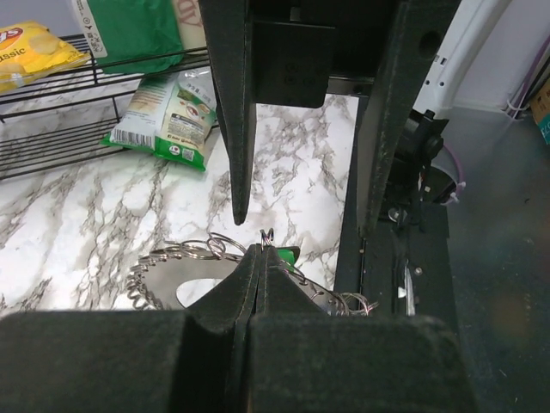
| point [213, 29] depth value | 5 inches |
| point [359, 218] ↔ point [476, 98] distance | 29 inches |
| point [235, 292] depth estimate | 4 inches |
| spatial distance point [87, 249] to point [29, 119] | 15 inches |
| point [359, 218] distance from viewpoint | 6 inches |
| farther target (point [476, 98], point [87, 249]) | point [476, 98] |
